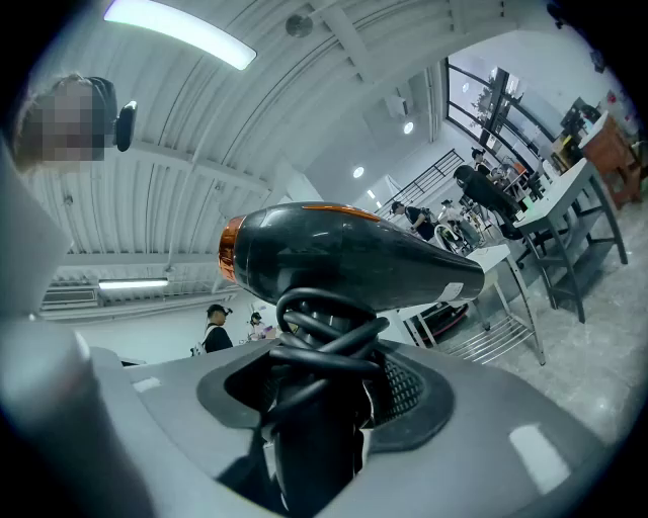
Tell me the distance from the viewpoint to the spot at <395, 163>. Roughly 5.6 metres.
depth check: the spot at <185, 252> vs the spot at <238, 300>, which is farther It would be the spot at <238, 300>.
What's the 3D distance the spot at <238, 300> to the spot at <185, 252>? Best guess: 2.2 metres.
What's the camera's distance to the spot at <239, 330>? I'd say 3.4 metres.
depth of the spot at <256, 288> It's about 0.1 metres away.
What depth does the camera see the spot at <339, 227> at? Somewhere near 0.1 metres.
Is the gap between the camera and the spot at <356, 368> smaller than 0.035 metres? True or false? false
